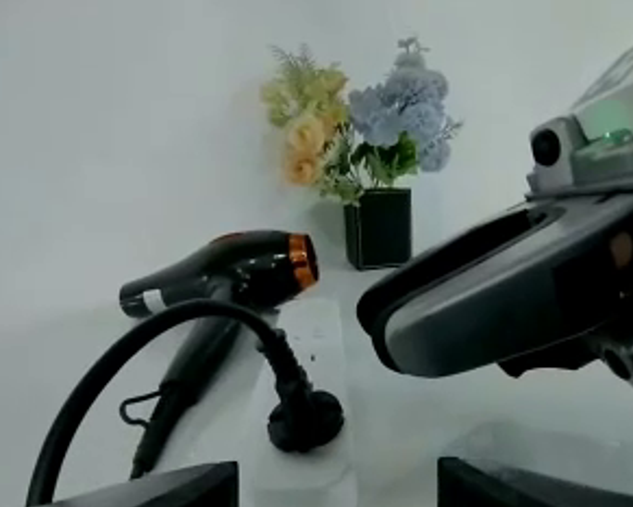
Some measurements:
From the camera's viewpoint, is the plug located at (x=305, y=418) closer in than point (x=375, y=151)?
Yep
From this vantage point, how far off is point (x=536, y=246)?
Roughly 9.6 centimeters
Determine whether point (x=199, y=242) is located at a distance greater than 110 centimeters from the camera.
Nope
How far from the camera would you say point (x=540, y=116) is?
Roughly 72.9 centimeters
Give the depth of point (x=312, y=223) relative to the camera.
Roughly 55.8 centimeters
